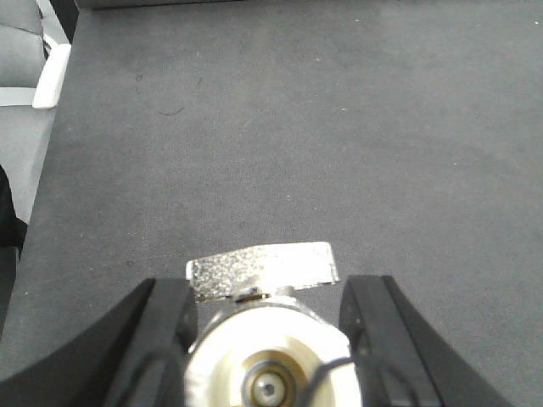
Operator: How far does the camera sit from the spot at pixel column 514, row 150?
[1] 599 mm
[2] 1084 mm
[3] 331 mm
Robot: 1
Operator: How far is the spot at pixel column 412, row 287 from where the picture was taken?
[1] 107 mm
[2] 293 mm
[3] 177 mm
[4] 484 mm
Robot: 4
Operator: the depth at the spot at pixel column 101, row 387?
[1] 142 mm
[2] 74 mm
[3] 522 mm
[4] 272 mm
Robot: 2
